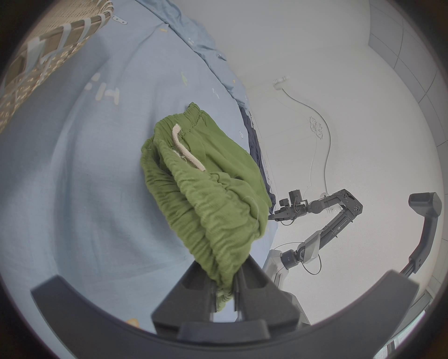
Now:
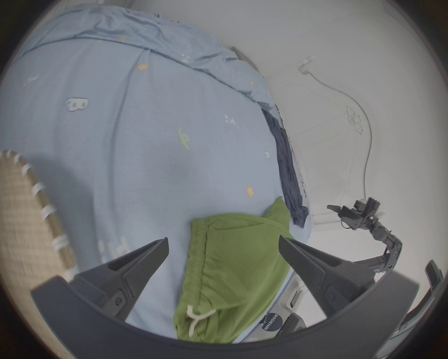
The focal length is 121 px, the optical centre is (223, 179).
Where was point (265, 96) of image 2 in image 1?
[243, 97]
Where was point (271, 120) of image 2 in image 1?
[245, 116]
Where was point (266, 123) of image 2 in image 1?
[241, 116]
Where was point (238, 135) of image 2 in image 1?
[220, 106]
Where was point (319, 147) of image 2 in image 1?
[284, 149]
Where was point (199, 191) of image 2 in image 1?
hidden
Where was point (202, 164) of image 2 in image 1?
[194, 99]
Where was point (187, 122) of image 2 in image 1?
[187, 72]
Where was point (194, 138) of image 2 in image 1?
[191, 83]
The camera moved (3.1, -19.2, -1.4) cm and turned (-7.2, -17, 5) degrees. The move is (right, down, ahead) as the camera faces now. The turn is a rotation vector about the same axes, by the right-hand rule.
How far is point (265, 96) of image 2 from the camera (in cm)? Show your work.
Match in image 1: (243, 97)
Lens distortion: too large to triangulate
Depth by eye ~ 63.1 cm
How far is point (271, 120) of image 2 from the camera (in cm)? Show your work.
Match in image 1: (245, 116)
Lens distortion: too large to triangulate
Depth by eye ~ 64.2 cm
